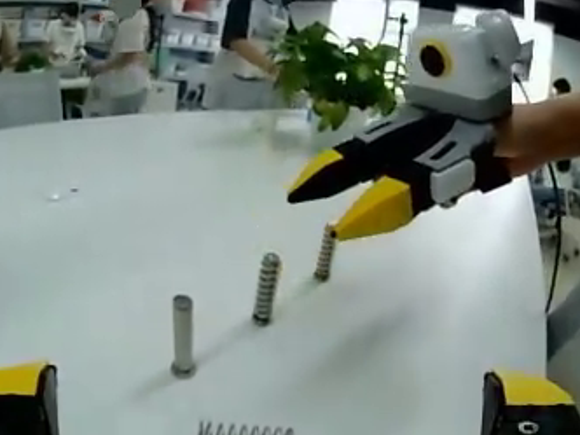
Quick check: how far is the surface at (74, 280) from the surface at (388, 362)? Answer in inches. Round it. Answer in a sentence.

Measured point to point, the surface at (74, 280) and the surface at (388, 362) are 10 in apart.

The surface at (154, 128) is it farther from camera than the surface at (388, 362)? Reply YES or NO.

YES.

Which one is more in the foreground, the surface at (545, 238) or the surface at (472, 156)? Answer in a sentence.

Of the surface at (545, 238) and the surface at (472, 156), the lower depth value goes to the surface at (472, 156).

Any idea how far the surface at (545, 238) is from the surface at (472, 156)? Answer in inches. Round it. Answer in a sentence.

The segment joining the surface at (545, 238) and the surface at (472, 156) has a length of 140 in.

